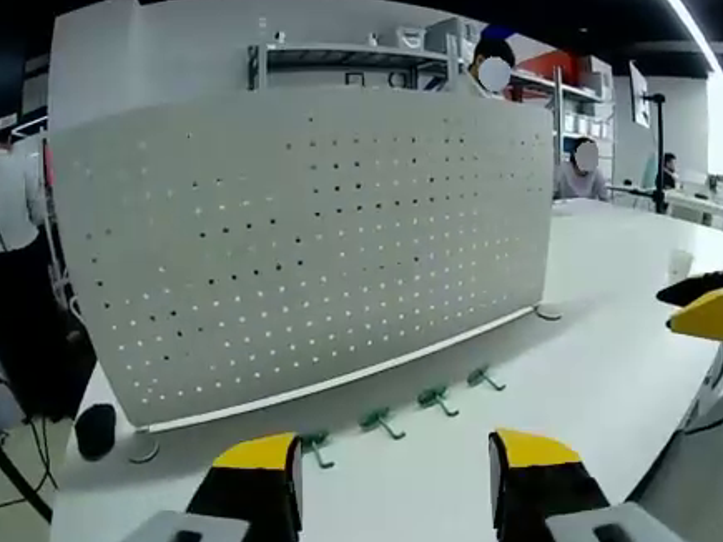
Can you tell me whether the spot at pixel (x=446, y=98) or the spot at pixel (x=416, y=29) is closer to the camera?
Answer: The spot at pixel (x=446, y=98).
What depth would a depth sensor at the camera report for the spot at pixel (x=368, y=409)?
Answer: 16.1 inches.
If I'm looking through this camera, how far away is the spot at pixel (x=511, y=256)?
Answer: 21.3 inches.
the camera and the spot at pixel (x=565, y=133) more than 71 inches apart? Yes or no?
Answer: Yes.
Does the camera see the spot at pixel (x=338, y=228) from a shorter distance than the spot at pixel (x=432, y=531)? Yes or no?
Answer: No.
